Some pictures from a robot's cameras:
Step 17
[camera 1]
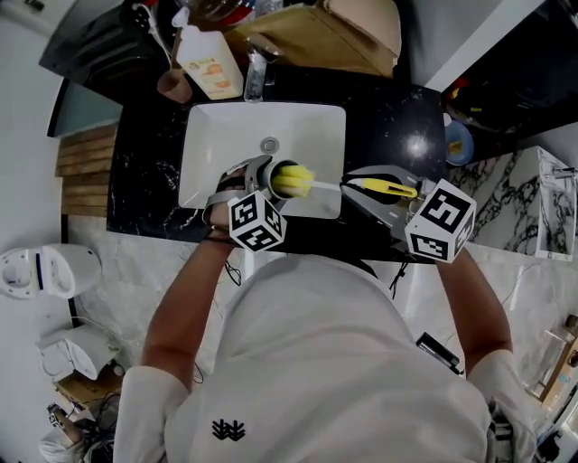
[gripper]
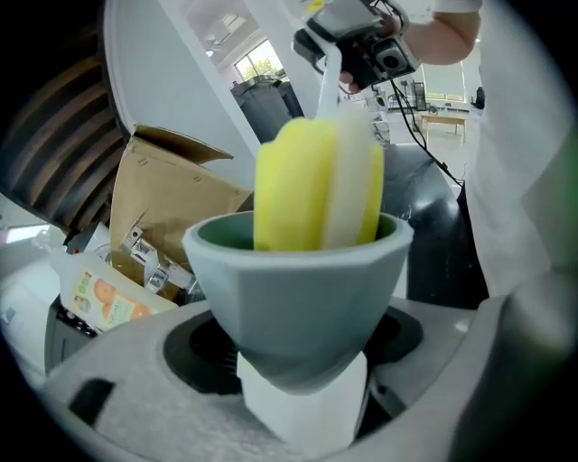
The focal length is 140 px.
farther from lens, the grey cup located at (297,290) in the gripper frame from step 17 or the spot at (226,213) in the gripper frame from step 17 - the spot at (226,213) in the gripper frame from step 17
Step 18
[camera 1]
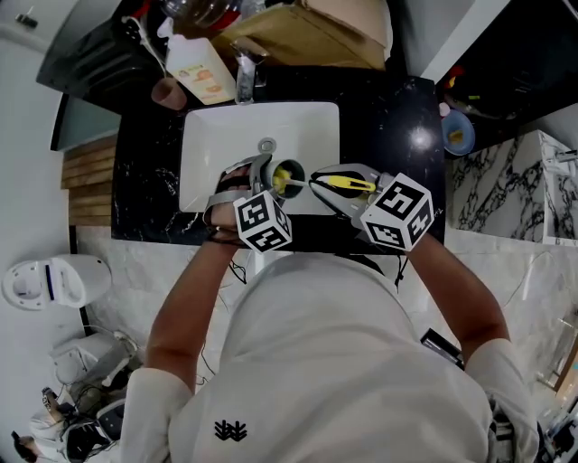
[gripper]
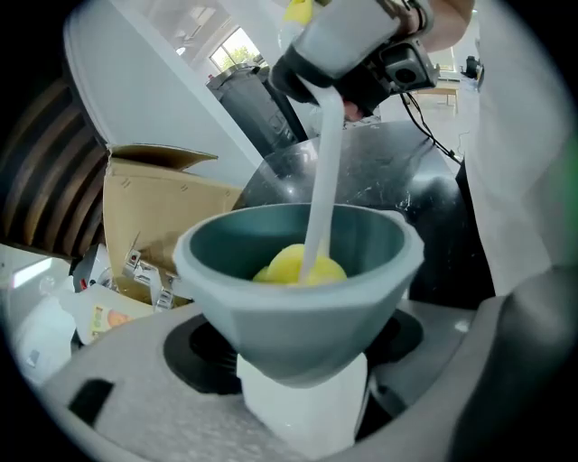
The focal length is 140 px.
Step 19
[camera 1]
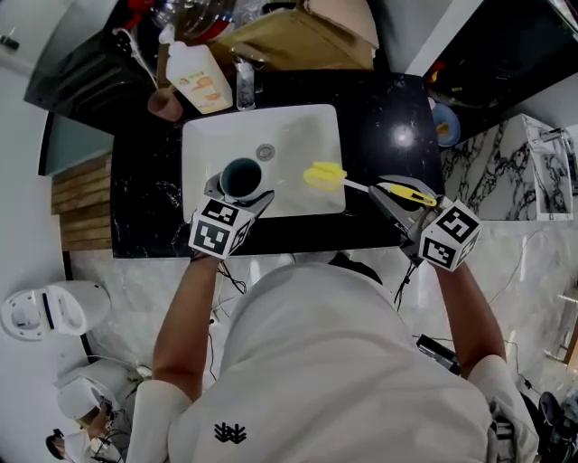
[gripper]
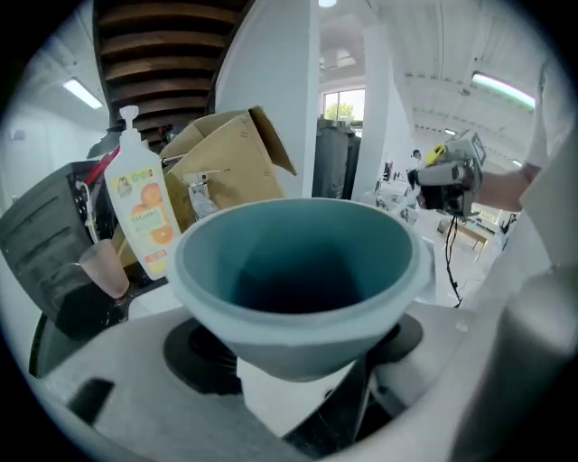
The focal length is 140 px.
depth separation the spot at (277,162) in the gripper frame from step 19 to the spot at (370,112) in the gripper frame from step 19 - 517 millimeters
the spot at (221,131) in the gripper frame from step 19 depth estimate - 237 millimeters
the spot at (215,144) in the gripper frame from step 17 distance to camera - 674 millimeters
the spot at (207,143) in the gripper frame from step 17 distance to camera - 687 millimeters
